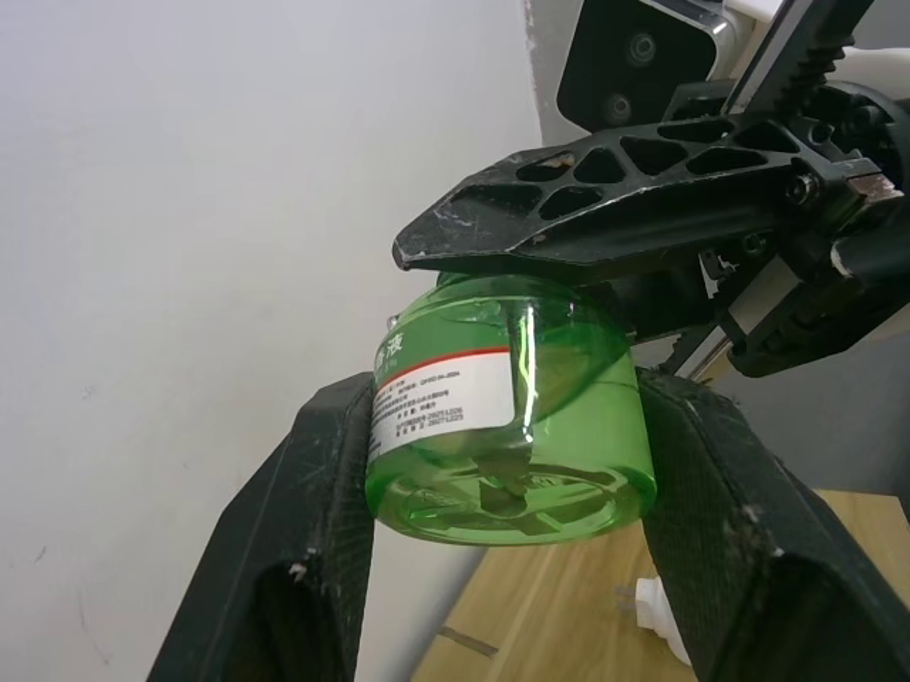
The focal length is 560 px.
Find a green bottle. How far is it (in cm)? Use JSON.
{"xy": [509, 436], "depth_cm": 6.9}
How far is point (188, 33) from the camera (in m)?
0.259
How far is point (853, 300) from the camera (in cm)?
9.9
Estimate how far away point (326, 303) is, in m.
0.332
